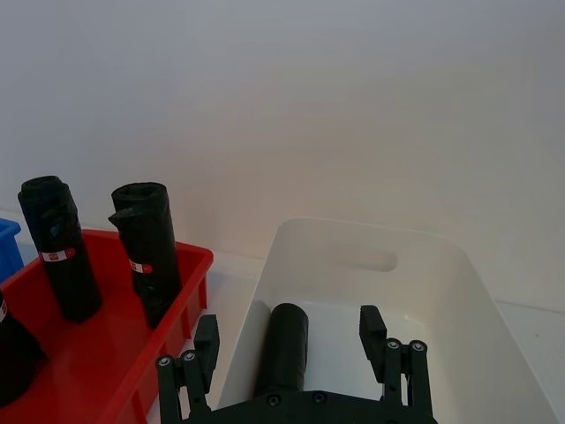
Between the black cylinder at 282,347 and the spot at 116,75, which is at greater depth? spot at 116,75
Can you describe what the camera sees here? A red bin holding several dark rolls with labels stands beside a white bin with one dark roll in it. Part of something blue shows at the left edge, and a pale wall is behind. The black fingers of a gripper reach in from the bottom.
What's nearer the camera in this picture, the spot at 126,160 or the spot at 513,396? spot at 513,396
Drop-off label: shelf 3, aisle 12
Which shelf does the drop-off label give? Shelf 3
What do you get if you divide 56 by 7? Dividing 56 by 7 gives 8.
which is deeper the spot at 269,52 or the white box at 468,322 spot at 269,52
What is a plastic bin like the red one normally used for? It is used for holding, sorting or carrying things.
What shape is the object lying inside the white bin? A cylinder
